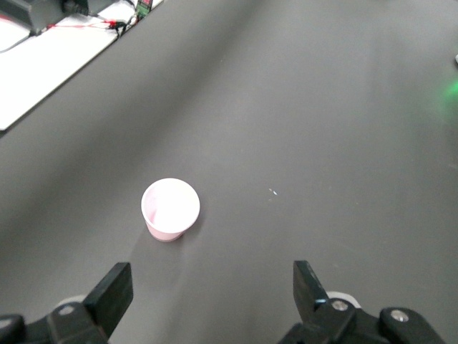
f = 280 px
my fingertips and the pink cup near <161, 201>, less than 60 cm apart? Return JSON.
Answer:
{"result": true}
